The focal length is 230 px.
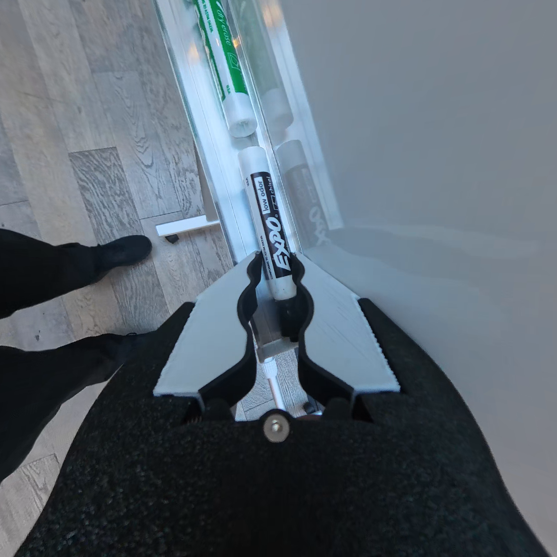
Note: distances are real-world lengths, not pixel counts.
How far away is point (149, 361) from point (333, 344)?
5.7 cm

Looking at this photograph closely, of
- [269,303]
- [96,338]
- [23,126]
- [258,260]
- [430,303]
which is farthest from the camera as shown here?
[23,126]

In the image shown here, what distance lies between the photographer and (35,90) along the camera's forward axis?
2.858ft

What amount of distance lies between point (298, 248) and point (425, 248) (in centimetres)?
8.7

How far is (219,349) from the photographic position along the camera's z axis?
0.074 meters

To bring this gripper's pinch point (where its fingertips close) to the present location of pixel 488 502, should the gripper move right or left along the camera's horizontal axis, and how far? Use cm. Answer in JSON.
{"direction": "right", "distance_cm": 4.1}

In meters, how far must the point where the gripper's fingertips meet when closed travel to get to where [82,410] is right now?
1.134

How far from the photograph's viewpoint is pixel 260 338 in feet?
0.493

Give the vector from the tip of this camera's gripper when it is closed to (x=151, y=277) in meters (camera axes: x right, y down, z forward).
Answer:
(-0.514, 0.011, 0.793)

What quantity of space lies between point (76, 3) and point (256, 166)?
1.501 metres

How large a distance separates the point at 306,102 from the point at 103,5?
1.503 metres

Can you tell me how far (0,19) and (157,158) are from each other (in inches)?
27.17

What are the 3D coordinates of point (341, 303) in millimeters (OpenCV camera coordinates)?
(25, 10, 95)

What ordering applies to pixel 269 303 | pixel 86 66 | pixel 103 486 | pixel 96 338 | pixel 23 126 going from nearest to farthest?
1. pixel 103 486
2. pixel 269 303
3. pixel 96 338
4. pixel 23 126
5. pixel 86 66

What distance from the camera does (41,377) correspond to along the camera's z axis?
15.86 inches

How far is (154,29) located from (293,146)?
4.640 feet

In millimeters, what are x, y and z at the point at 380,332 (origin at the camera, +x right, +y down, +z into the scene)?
(35, 19, 81)

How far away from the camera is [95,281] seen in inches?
31.91

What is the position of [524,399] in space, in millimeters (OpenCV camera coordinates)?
(63, 31, 59)

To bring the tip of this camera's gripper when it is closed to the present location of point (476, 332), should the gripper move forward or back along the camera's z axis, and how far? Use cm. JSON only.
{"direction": "back", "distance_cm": 8.9}

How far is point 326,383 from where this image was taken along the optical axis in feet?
0.222

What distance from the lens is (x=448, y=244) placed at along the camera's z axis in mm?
63

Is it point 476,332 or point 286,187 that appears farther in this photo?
point 286,187

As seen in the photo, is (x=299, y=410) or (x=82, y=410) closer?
(x=82, y=410)

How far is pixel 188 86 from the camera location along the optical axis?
145mm

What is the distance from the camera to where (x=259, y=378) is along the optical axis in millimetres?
1042

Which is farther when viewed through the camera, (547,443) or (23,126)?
(23,126)
